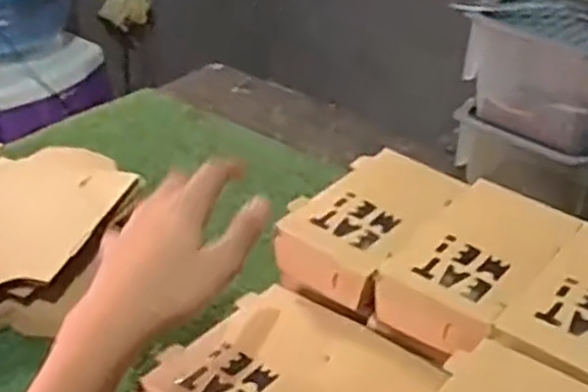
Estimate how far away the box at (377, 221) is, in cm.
61.7
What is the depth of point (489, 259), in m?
0.54
